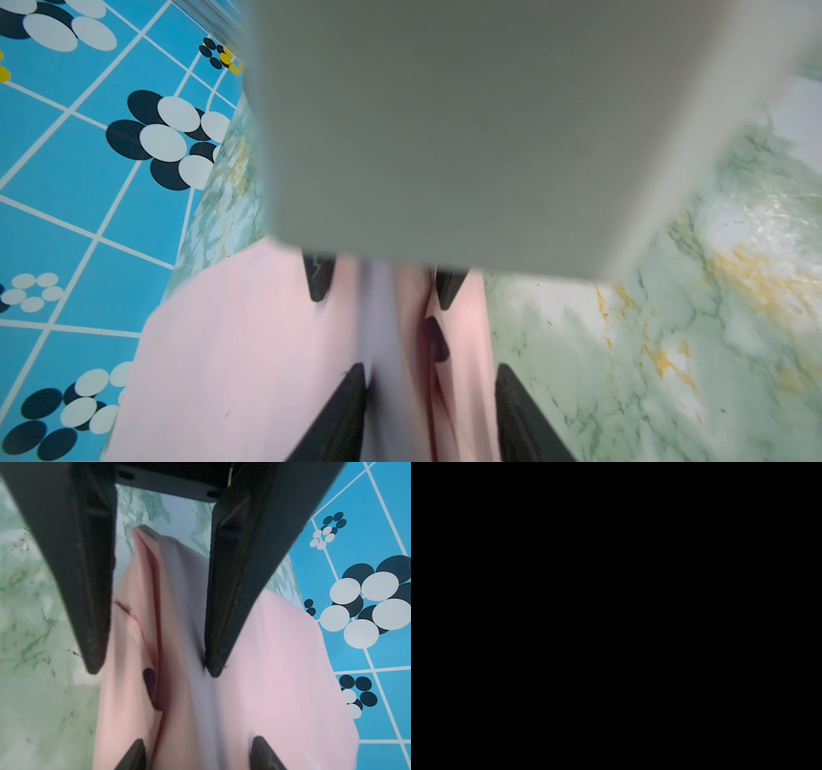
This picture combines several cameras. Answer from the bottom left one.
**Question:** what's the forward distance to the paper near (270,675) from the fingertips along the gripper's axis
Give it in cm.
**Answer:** 4.6 cm.

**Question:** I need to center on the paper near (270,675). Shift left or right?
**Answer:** Right.

